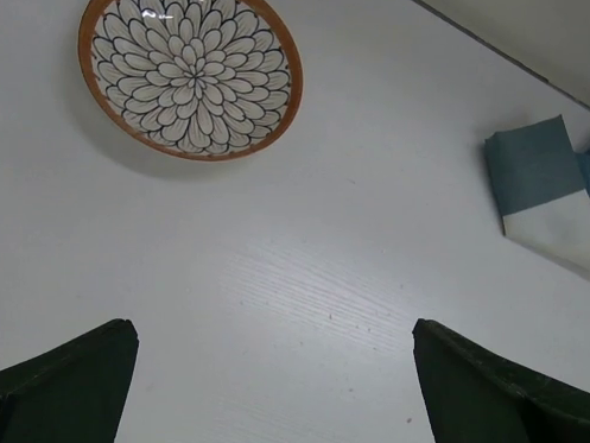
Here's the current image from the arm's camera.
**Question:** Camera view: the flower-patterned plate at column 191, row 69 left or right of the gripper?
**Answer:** left

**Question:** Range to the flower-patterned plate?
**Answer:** 44.9 cm

